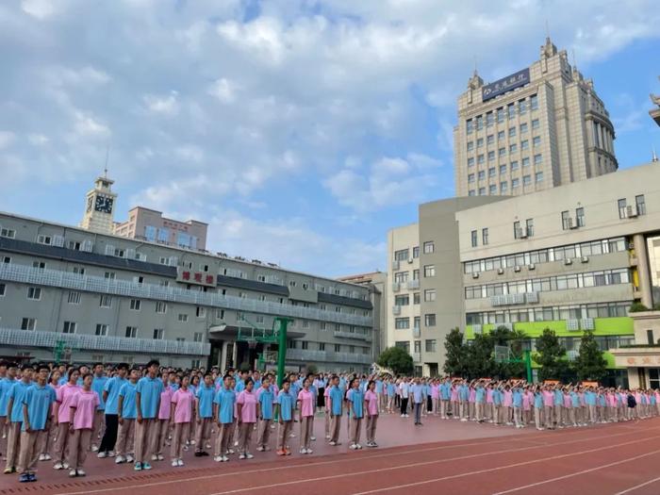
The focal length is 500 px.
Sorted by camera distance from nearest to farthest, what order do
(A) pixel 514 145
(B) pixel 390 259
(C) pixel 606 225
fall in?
(C) pixel 606 225 < (B) pixel 390 259 < (A) pixel 514 145

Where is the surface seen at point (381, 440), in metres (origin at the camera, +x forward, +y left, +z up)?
(13.58, -1.41, -5.29)

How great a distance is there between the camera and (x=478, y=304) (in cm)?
4278

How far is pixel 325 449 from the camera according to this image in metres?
11.8

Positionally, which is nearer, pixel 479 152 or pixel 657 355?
pixel 657 355

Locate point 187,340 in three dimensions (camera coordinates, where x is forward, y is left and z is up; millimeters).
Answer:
(38344, 11030, -7208)

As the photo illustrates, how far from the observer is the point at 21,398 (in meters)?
7.84

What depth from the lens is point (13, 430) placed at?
7.95m

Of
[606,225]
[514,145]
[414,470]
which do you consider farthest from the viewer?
[514,145]

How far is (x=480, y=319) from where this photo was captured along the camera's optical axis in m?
42.6

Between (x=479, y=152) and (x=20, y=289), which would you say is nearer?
(x=20, y=289)

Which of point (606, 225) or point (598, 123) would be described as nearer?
point (606, 225)

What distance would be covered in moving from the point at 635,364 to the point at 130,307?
1328 inches

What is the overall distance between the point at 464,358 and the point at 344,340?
14.4m

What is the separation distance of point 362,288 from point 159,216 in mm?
35730

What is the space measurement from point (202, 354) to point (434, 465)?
101 ft

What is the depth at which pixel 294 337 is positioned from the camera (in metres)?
43.6

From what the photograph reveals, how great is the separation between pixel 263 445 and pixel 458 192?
60.1 meters

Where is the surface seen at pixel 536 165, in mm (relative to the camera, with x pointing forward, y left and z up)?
(58812, -24400, 9715)

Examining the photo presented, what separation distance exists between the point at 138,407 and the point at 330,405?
513 centimetres

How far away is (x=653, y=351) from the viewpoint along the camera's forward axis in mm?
29781

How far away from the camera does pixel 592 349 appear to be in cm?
3278

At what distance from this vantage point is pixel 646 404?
25.9 meters
